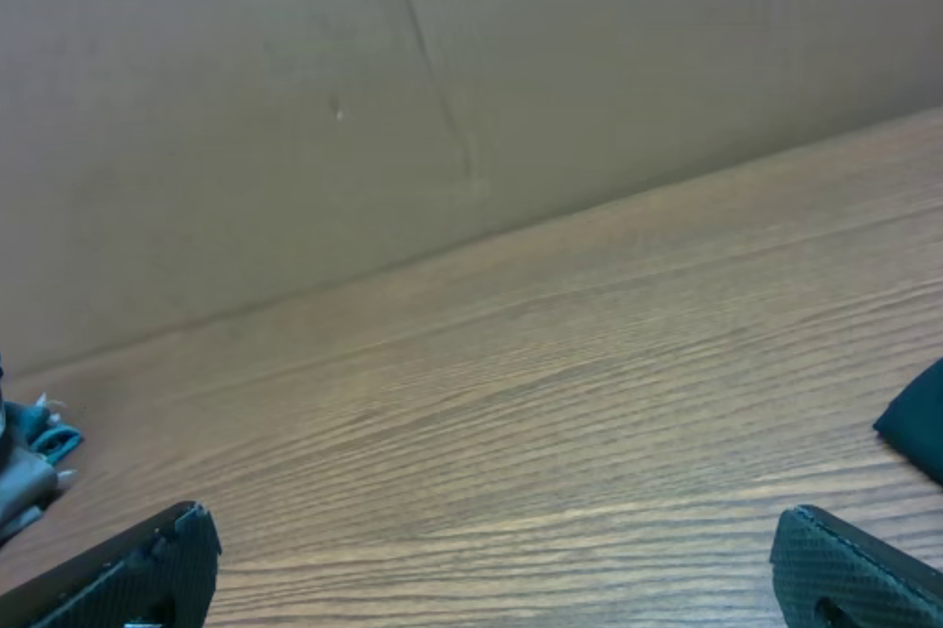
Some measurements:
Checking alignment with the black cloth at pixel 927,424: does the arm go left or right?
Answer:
right
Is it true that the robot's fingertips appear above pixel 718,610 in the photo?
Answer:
yes
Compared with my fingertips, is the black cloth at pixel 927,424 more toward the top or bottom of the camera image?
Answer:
top
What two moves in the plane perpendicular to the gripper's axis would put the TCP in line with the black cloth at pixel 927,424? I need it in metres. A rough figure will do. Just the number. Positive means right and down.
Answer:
0.19, 0.08
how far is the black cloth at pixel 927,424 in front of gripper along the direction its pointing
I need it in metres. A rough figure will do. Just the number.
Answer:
0.15
